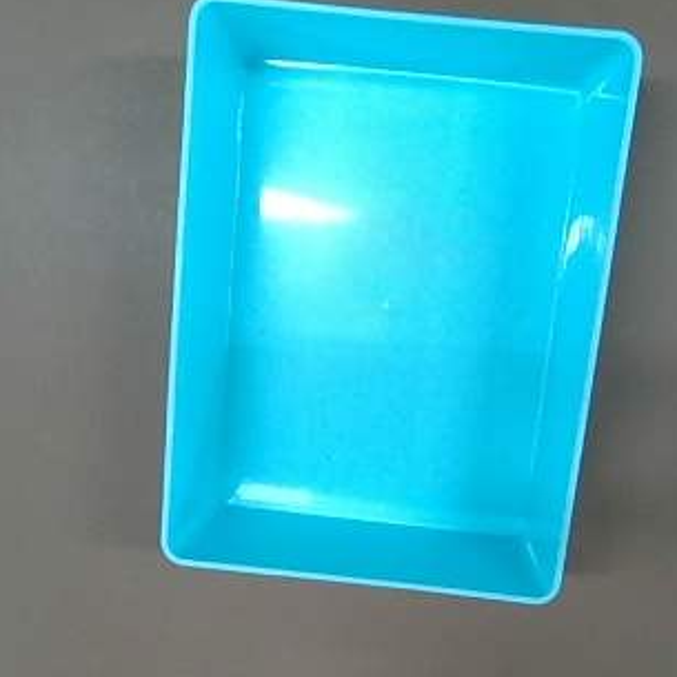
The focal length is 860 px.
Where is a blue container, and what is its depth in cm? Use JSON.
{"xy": [398, 207], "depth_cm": 56.8}
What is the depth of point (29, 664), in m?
0.649
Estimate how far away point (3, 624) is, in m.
0.642
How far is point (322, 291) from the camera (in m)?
0.581
